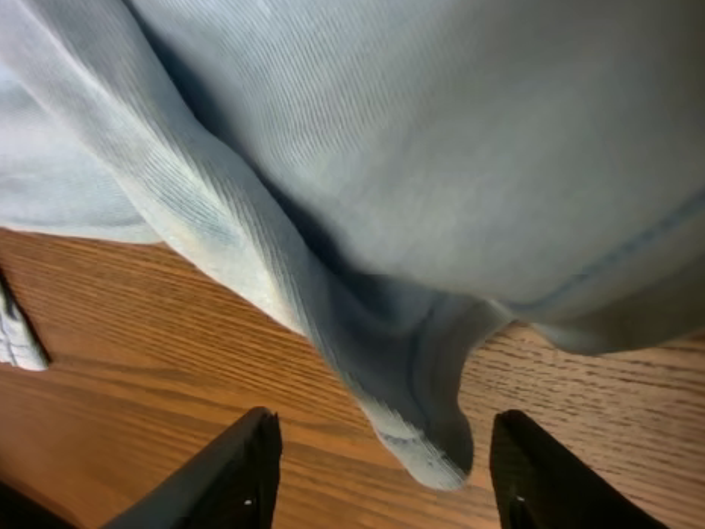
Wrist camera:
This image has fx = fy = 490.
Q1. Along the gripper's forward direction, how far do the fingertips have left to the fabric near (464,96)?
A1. 22 millimeters

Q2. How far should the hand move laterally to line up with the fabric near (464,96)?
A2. 15 millimeters to the right

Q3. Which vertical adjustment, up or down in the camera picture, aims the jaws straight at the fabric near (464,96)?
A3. Up

